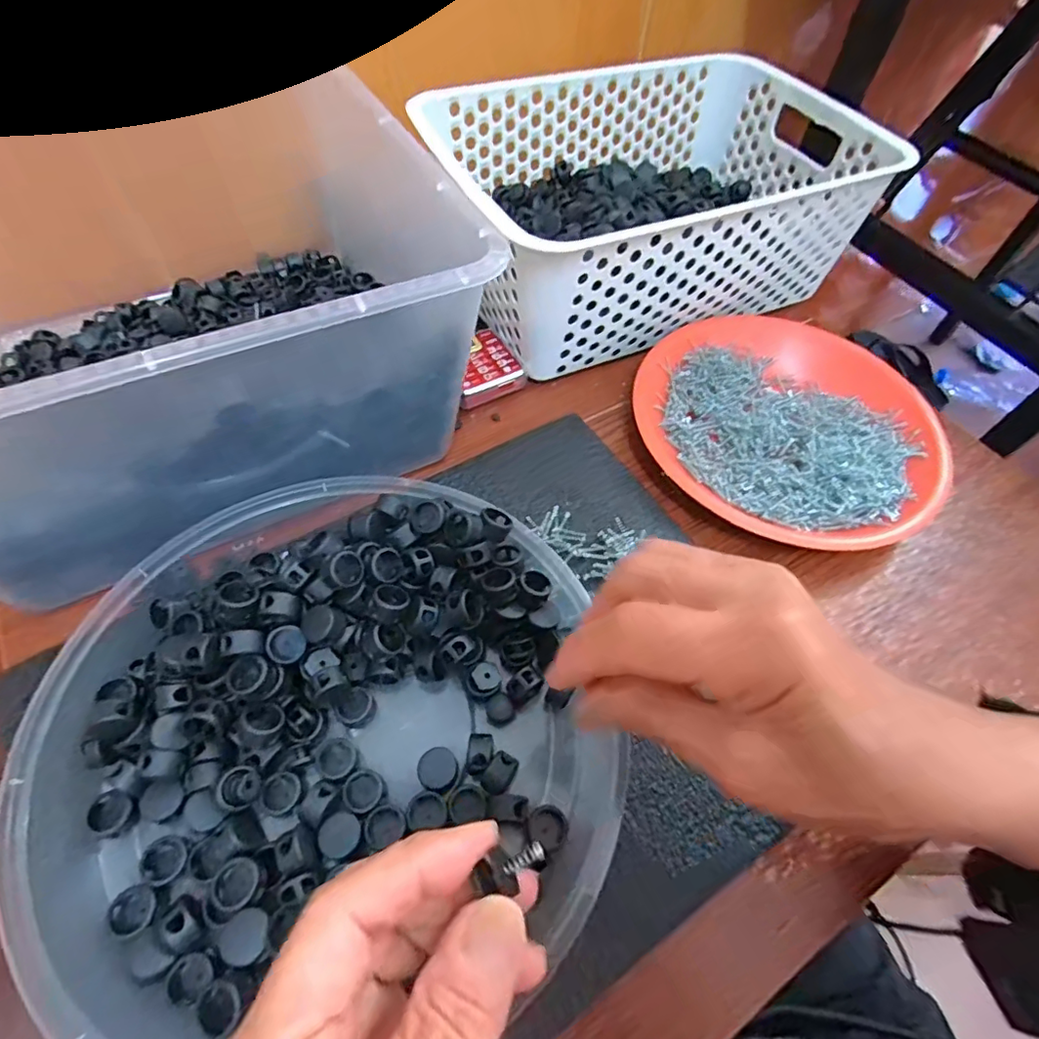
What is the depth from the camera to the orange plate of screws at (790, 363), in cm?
36.7
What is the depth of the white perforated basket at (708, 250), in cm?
42.0
